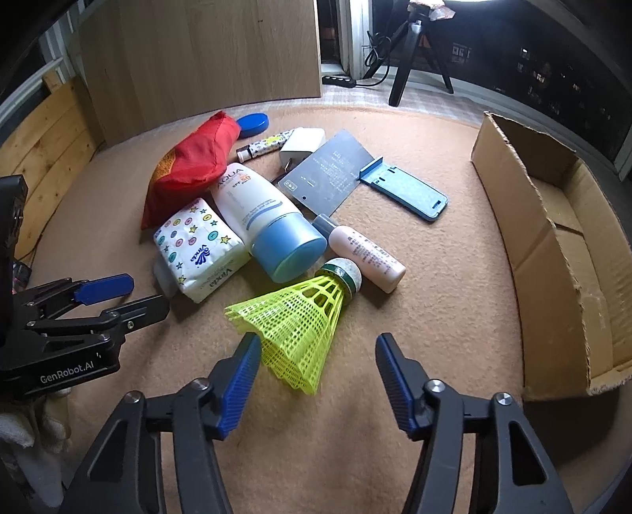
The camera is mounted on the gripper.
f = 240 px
please estimate depth for the spot at pixel 495,180
No need to be exact.
17 cm
How far does the spot at pixel 199,157 lie from the point of view of this shot? No need to be exact.
18 cm
Tell me how far into the scene the spot at pixel 319,245 sits, measured from the camera. No need to be exact.
15 cm
